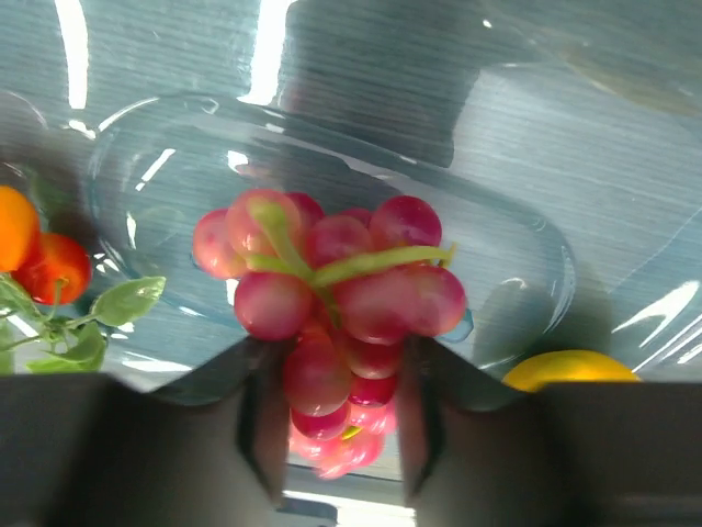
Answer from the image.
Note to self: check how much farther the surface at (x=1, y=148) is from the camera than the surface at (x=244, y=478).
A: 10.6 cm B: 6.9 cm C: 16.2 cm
B
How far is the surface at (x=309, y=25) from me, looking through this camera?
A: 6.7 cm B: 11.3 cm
B
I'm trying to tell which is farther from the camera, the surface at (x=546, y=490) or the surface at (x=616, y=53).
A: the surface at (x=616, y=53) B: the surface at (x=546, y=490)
A
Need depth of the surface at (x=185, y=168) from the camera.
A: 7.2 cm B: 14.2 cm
B
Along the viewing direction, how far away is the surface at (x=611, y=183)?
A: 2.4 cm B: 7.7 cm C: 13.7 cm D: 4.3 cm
C
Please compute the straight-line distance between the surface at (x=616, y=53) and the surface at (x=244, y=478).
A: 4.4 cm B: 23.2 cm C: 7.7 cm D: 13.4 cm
D
